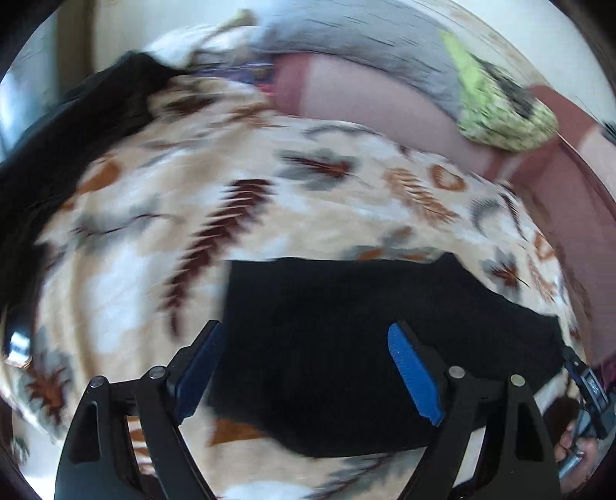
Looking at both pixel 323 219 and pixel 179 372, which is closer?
pixel 179 372

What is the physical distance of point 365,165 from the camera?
0.401 meters

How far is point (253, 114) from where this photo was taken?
439 millimetres

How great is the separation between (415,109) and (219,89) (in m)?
0.512

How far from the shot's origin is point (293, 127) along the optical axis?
44.6cm

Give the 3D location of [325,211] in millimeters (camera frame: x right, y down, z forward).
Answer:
(25, -60, 301)

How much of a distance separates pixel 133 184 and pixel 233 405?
11.23 inches

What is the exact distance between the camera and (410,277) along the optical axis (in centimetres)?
24.0

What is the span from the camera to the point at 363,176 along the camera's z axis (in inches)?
14.74

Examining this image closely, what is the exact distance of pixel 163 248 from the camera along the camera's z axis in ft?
0.671

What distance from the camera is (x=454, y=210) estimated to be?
1.282ft

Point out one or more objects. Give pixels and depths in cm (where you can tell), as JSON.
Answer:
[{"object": "patterned blanket", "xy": [269, 192], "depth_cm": 29.9}, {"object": "black pants", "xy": [365, 346]}]

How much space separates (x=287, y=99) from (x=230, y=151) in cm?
31.2

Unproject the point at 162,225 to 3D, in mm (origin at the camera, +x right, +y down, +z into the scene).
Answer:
(-151, -34, 214)

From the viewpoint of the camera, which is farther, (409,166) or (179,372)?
(409,166)

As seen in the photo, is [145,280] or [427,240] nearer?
[145,280]

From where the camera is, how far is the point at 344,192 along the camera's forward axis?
1.096ft

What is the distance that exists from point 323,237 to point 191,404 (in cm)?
23.1
